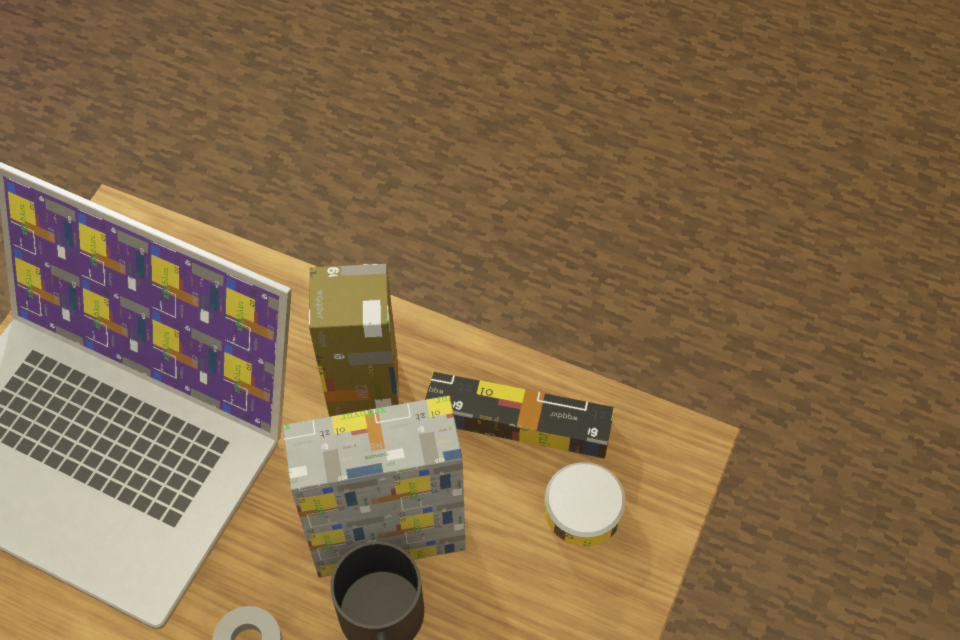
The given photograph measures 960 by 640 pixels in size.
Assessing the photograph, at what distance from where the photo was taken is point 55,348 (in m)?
1.53

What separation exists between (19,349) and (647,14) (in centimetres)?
187.7

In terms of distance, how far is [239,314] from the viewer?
1.38 meters

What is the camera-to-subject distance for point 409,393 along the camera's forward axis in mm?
1516

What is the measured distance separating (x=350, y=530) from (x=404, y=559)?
0.07 m

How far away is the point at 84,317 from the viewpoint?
4.899ft

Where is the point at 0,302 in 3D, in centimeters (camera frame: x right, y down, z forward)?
(-94.1, -3.4, 263.8)

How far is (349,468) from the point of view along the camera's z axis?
1216 millimetres

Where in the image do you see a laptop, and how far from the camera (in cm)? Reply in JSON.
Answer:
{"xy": [128, 397], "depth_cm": 150.1}

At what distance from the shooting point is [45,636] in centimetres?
137.6

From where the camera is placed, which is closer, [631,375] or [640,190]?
[631,375]

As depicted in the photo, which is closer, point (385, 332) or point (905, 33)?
point (385, 332)

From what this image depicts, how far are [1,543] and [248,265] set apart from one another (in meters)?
0.42

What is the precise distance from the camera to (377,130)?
285.0 centimetres

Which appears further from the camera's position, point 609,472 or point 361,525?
point 609,472

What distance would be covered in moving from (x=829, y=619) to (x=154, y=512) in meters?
1.33

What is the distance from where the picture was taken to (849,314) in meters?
2.62

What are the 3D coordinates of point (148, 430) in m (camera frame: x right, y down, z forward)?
(-0.365, 0.122, 1.479)
